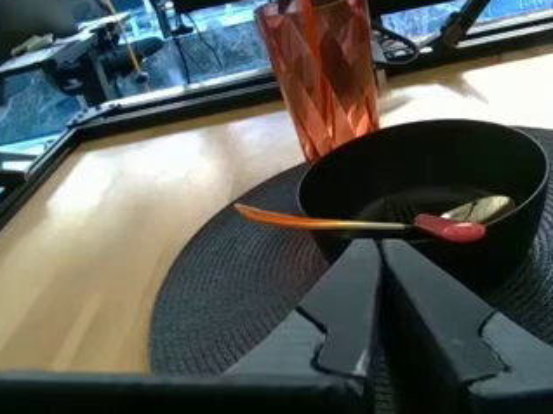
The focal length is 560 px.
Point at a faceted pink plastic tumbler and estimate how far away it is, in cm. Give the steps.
Pixel: (327, 89)
Endpoints: (281, 85), (370, 55)
Apparent size = √((370 - 281)² + (85 - 55)²) = 94 px
Real size ≈ 7.4 cm
Depth = focal length · real size / apparent size = 560 · 7.4 / 94 = 44.1 cm
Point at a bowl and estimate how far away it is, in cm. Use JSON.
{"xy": [419, 167], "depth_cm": 44.1}
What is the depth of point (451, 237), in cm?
29.1
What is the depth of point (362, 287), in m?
0.081
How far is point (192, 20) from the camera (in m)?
1.212
